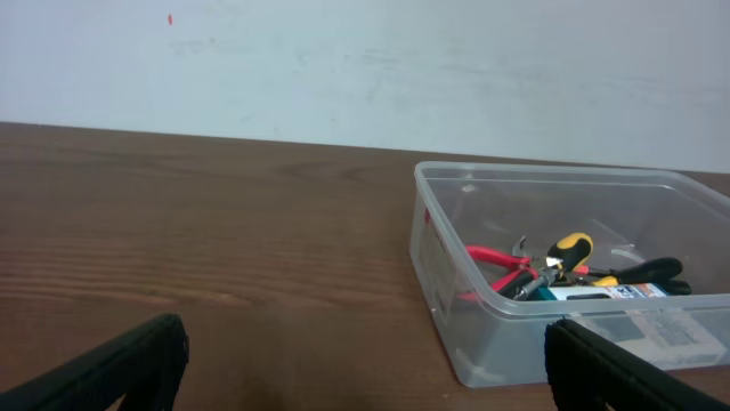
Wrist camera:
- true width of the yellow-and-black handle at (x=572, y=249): 27 millimetres
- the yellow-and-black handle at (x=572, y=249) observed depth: 355 millimetres
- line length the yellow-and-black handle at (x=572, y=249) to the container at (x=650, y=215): 151 millimetres
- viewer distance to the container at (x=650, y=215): 425 millimetres
